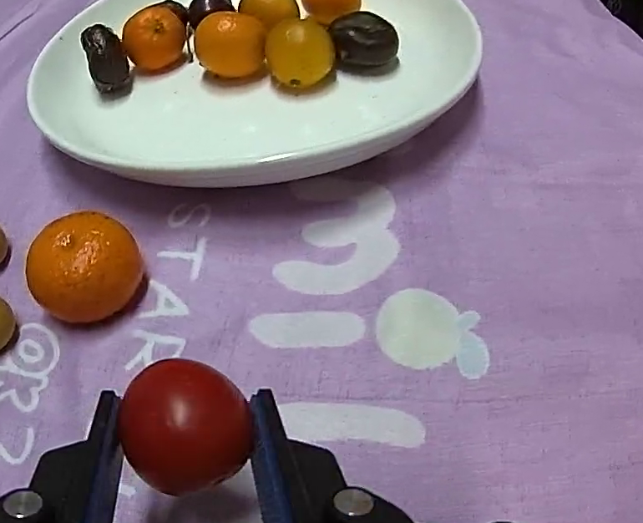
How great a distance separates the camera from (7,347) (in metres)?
0.178

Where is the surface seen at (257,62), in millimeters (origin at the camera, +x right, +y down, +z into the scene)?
(-30, -106, 259)

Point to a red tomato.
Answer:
[187, 438]

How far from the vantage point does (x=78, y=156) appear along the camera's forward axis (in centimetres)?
19.8

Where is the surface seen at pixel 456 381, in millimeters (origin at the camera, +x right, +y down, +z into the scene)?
(47, 39, 166)

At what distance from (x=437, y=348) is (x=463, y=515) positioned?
0.189 feet

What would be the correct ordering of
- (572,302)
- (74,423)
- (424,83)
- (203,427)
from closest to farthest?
(203,427) → (74,423) → (572,302) → (424,83)

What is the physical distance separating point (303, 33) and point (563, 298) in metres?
0.173

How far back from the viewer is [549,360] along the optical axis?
16.8 centimetres

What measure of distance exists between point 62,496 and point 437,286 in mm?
150

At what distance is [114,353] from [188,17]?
209mm

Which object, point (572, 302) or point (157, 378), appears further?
point (572, 302)

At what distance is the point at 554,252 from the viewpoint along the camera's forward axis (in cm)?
19.7

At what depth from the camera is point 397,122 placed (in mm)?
195

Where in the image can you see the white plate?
(255,141)

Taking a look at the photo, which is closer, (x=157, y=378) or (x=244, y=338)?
(x=157, y=378)

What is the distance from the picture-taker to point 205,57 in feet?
0.839

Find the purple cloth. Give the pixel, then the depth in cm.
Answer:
[573, 275], 19.0 cm

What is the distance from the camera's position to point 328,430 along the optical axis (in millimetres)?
159

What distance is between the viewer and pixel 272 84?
26.8cm
